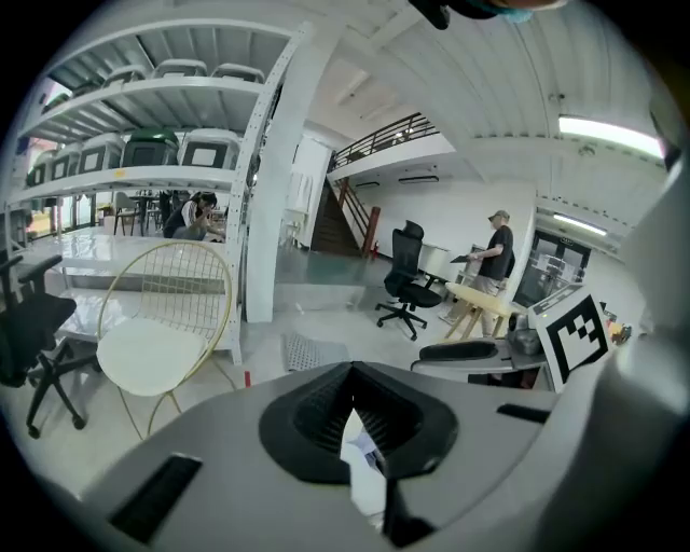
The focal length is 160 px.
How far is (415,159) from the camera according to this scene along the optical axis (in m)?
2.760

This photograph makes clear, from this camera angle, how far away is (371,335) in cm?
152.6

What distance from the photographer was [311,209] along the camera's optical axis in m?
3.164

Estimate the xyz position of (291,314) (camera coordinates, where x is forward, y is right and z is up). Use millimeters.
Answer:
(1551, -564, -328)

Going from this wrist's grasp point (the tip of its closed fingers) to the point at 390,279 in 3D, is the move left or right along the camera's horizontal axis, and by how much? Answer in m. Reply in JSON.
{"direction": "right", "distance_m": 0.436}

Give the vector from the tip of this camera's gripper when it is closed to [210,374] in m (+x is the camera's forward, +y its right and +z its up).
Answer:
(0.602, -0.819, -0.498)

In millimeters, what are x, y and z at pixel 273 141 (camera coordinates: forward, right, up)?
(844, -507, 942)

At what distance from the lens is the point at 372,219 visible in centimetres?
380.2

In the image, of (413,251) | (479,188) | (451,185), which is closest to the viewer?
(413,251)

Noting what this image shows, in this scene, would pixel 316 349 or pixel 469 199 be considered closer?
pixel 316 349

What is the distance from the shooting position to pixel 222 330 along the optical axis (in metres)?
0.388

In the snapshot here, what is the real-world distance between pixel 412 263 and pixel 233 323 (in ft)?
5.843

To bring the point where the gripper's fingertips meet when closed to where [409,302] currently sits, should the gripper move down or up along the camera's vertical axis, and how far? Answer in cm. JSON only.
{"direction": "down", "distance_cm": 15.1}

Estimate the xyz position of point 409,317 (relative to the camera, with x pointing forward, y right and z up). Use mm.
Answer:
(1828, 710, -427)

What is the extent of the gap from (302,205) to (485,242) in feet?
13.411

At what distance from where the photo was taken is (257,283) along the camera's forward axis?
1175 millimetres

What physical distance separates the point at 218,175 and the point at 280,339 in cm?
113.5

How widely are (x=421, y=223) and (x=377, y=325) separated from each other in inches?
136.64

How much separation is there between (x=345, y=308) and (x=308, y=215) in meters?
2.305

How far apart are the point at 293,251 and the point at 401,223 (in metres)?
3.293

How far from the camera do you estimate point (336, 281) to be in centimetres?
187.3

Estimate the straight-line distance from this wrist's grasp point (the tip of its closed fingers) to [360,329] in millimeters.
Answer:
1545

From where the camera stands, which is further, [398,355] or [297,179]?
[297,179]

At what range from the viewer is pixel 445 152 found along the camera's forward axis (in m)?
2.143

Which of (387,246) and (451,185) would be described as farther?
(387,246)

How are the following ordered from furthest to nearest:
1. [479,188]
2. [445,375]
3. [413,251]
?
[479,188], [413,251], [445,375]

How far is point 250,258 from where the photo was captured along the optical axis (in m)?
1.081
